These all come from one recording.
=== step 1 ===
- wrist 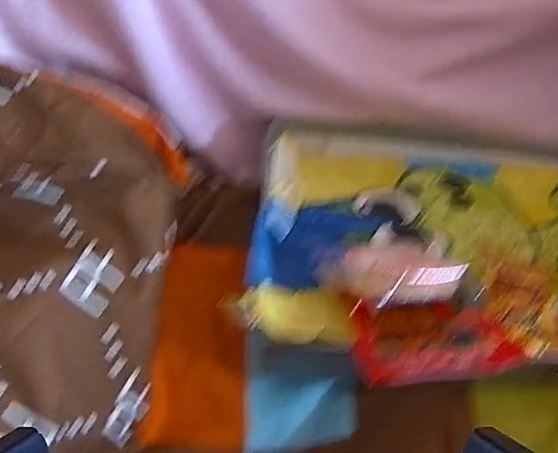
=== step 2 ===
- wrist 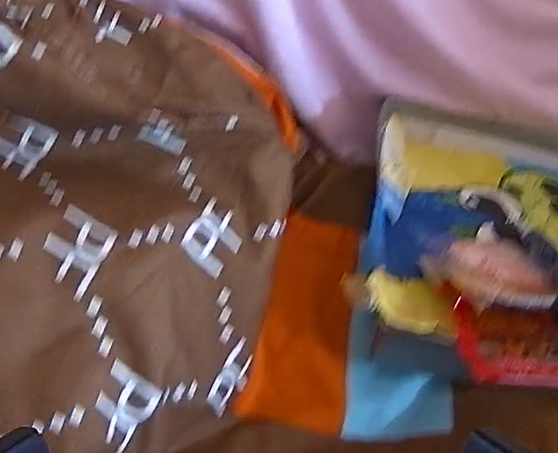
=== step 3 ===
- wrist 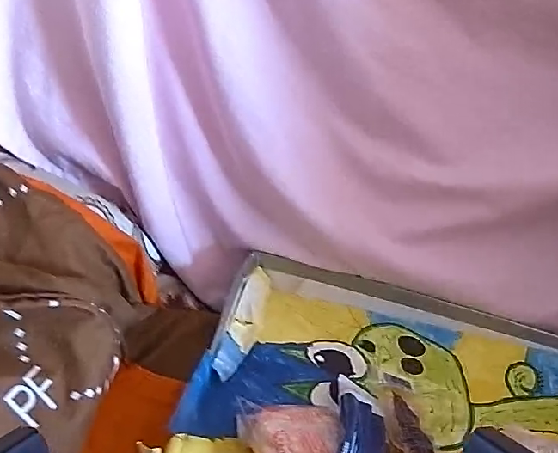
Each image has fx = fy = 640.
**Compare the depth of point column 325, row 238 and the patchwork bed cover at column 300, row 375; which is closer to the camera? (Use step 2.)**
patchwork bed cover at column 300, row 375

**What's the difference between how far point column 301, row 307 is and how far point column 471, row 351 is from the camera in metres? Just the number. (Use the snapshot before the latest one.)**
0.071

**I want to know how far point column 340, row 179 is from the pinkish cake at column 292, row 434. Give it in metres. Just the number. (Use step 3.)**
0.226

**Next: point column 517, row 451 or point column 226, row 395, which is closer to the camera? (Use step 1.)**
point column 517, row 451

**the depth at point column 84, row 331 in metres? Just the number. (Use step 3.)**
0.373

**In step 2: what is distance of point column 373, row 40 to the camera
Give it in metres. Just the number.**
0.483

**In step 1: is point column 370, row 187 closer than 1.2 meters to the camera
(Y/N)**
Y.

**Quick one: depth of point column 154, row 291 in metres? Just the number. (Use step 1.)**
0.342

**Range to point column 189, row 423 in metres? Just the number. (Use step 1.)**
0.338

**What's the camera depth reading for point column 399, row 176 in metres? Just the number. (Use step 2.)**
0.464

